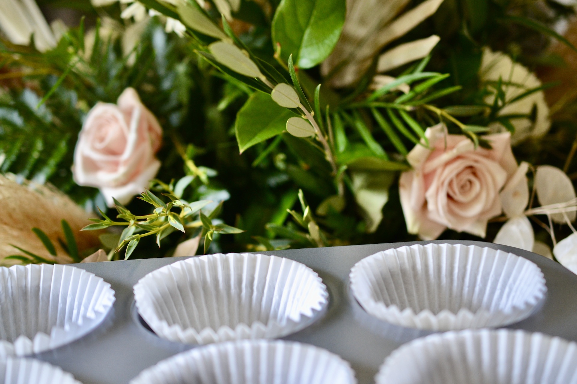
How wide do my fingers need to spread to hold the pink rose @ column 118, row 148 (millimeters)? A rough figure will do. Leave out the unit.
41

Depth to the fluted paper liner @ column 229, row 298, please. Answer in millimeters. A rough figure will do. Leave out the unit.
217

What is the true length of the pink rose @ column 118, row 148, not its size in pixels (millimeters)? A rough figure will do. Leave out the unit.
57

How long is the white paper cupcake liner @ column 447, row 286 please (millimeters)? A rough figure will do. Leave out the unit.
69

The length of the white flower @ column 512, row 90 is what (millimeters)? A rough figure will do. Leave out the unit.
50

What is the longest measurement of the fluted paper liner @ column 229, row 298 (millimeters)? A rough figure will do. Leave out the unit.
67

